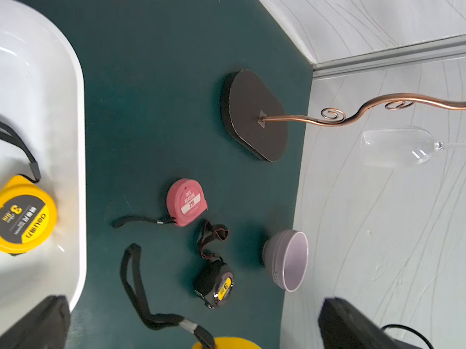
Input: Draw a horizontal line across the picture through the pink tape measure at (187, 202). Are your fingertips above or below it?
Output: below
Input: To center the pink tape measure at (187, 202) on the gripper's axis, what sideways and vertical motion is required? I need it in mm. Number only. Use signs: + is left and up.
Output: [12, -125]
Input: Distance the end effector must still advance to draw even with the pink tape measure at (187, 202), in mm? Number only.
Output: 245
